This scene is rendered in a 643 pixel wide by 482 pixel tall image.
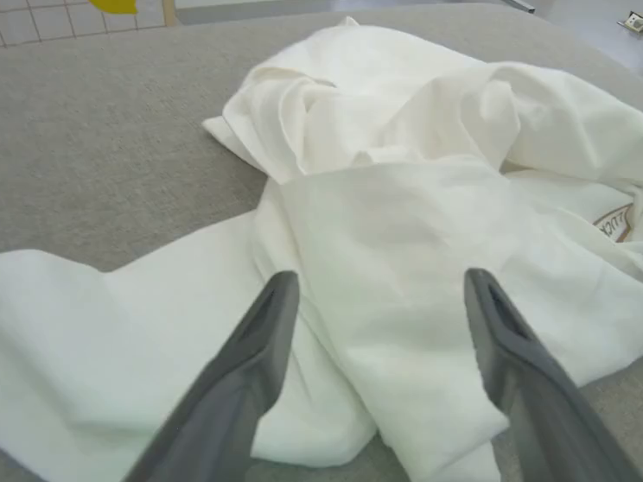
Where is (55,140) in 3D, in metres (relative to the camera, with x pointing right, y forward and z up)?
(-0.122, 0.207, 0.047)

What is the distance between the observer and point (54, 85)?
0.237m

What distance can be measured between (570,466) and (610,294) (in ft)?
0.452

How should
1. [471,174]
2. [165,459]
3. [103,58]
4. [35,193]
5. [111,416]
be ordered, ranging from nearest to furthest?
1. [165,459]
2. [111,416]
3. [471,174]
4. [35,193]
5. [103,58]

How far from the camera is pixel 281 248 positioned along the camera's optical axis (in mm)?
170

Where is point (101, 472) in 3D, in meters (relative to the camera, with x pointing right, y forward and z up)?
(-0.063, 0.124, -0.066)

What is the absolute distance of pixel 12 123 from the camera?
21.0 cm

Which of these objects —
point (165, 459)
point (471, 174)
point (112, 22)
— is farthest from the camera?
point (112, 22)

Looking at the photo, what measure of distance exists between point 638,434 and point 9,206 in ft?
0.906

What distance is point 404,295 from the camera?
140mm

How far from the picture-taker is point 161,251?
17.3cm

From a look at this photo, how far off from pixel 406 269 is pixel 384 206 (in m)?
0.023

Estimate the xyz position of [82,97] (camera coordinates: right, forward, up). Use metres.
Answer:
(-0.124, 0.233, 0.075)

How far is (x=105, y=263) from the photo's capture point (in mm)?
167

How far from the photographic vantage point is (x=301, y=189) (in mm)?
159

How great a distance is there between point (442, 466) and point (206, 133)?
0.189m

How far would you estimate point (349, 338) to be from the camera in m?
0.142

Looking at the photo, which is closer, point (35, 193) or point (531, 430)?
point (531, 430)

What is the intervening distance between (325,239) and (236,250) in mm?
45

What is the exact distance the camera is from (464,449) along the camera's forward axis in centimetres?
12.6

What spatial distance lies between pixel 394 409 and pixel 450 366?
2.3 centimetres

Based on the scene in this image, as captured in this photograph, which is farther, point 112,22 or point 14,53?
point 112,22

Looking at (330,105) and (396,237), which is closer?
(396,237)
